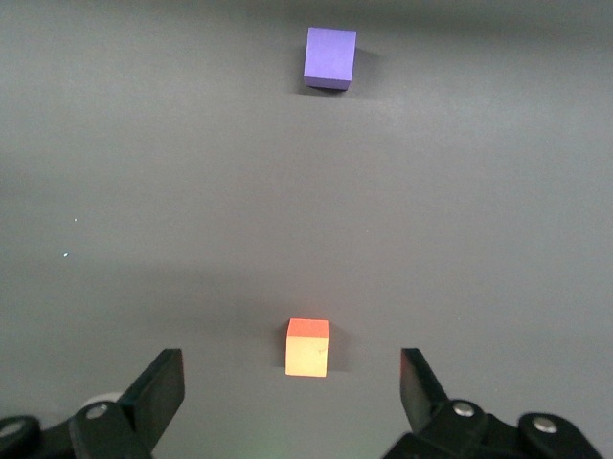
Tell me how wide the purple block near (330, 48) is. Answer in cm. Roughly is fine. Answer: 6 cm, roughly.
